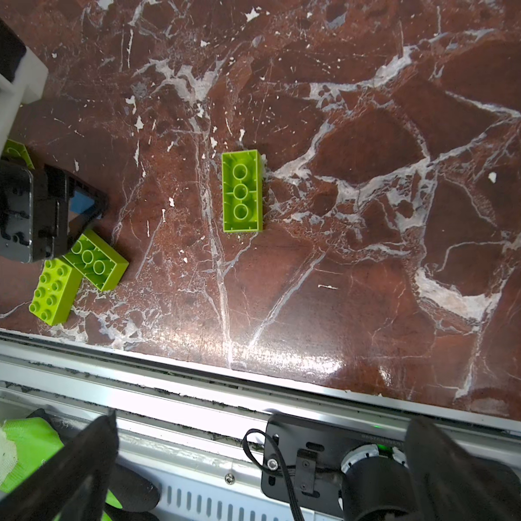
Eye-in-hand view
Would turning the camera left reduce the error in centring the small green brick near x=61, y=279? Answer in JSON.
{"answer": "yes"}
Once the picture is given a quarter turn to the left, is the small green brick near x=61, y=279 positioned higher or lower than the green lego near x=240, y=163? Answer in JSON.
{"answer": "lower"}
With a gradient filter shading the upper part of the frame, which of the green lego near x=240, y=163 or the small green brick near x=61, y=279 receives heavier shading? Answer in JSON.
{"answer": "the green lego"}
